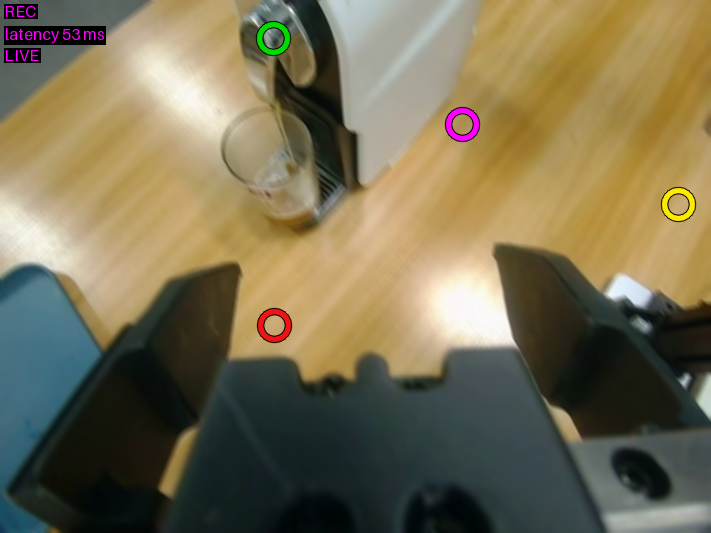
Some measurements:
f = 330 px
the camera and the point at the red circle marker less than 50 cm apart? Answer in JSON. {"estimate": true}
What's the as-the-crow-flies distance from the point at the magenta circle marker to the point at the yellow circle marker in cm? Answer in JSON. {"estimate_cm": 27.0}
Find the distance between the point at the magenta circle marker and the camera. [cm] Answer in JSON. {"estimate_cm": 40.1}
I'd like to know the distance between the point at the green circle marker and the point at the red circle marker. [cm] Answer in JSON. {"estimate_cm": 23.6}
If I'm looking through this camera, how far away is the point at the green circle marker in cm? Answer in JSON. {"estimate_cm": 20.2}
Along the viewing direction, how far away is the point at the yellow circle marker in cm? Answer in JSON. {"estimate_cm": 37.8}
